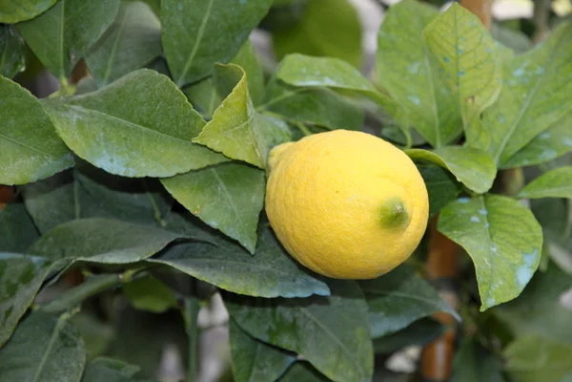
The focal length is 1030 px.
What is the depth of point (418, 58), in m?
0.566
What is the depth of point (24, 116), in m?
0.480
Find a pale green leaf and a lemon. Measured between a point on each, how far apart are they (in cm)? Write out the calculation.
Pale green leaf: at (134, 128), depth ≈ 48.0 cm
Lemon: at (346, 202), depth ≈ 44.0 cm
Difference in the image plane ≈ 10.3 cm
Depth difference = 48.0 − 44.0 = 4.0 cm
Distance = √(difference in the image plane² + depth difference²) = √(10.3² + 4.0²) = 11.0 cm
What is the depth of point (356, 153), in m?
0.450
